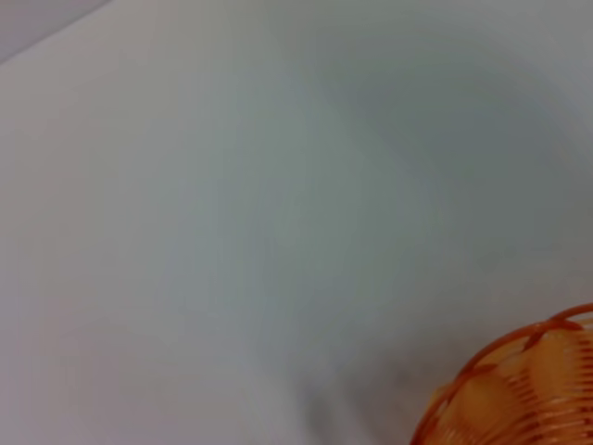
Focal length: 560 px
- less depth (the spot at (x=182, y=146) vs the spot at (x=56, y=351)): The spot at (x=56, y=351).
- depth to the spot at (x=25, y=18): 11.5 inches.
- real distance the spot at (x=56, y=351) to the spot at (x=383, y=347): 5.1 inches.
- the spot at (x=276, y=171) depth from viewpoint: 10.1 inches.
